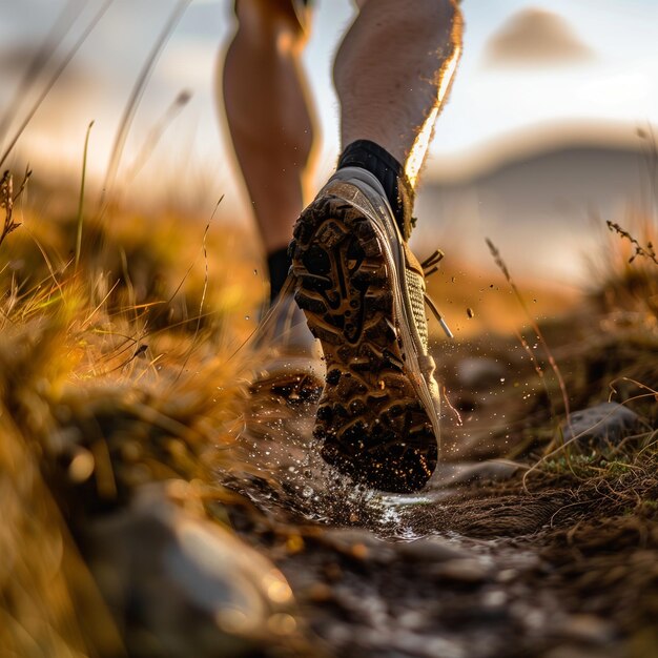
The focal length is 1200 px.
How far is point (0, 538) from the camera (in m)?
0.690
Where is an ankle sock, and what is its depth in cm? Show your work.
Location: (385, 177)
Edges: (356, 140), (413, 223)
Size in the image = sqrt((413 - 356)**2 + (223 - 140)**2) = 101 px
True size ~ 9.2 cm
Depth = focal length * true size / size in the image = 1200 * 9.2 / 101 = 109.3 cm
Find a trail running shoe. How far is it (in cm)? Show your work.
Location: (366, 334)
Edges: (341, 170), (394, 489)
Size in the image = sqrt((394 - 341)**2 + (489 - 170)**2) = 323 px
True size ~ 28.0 cm
Depth = focal length * true size / size in the image = 1200 * 28.0 / 323 = 104.0 cm
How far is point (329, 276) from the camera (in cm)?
102.7
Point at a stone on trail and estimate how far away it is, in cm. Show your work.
Location: (602, 426)
Edges: (560, 430), (645, 423)
Size in the image = sqrt((645 - 560)**2 + (430 - 423)**2) = 85 px
True size ~ 8.6 cm
Depth = focal length * true size / size in the image = 1200 * 8.6 / 85 = 121.4 cm
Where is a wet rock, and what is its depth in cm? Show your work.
Location: (472, 472)
Edges: (430, 478), (520, 467)
Size in the image = sqrt((520 - 430)**2 + (478 - 467)**2) = 91 px
True size ~ 9.2 cm
Depth = focal length * true size / size in the image = 1200 * 9.2 / 91 = 121.3 cm
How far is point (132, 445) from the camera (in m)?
0.781
